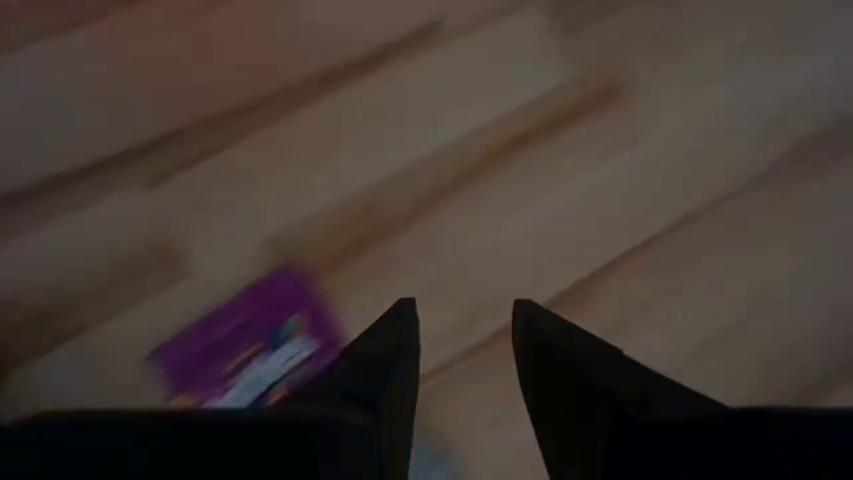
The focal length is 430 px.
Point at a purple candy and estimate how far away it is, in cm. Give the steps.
Location: (247, 350)
Edges: (171, 404), (322, 303)
Apparent size = √((322 − 171)² + (404 − 303)²) = 182 px
Actual size ≈ 8.1 cm
Distance from the camera = focal length × actual size / apparent size = 430 × 8.1 / 182 = 19.1 cm
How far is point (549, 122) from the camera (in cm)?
21.6
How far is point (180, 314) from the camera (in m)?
0.191
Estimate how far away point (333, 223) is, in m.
0.201
